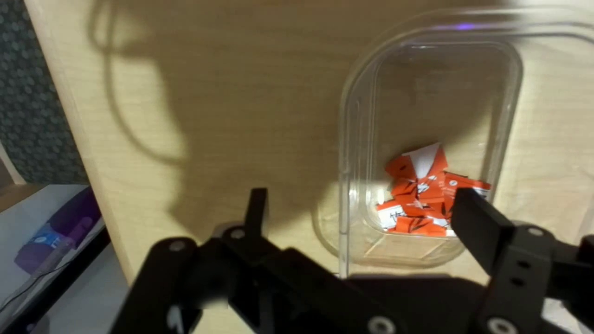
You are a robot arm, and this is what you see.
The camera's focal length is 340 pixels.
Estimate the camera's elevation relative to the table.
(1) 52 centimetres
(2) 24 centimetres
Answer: 2
